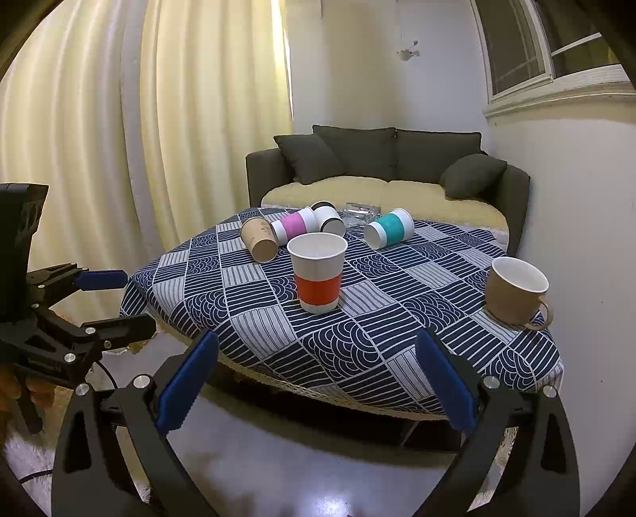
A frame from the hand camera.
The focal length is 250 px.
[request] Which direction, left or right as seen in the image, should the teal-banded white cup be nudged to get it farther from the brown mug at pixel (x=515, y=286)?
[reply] Left.
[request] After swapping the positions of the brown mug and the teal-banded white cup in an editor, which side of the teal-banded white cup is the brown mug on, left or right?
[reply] Left.
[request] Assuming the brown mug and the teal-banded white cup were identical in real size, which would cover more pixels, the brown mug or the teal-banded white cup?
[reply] The brown mug.
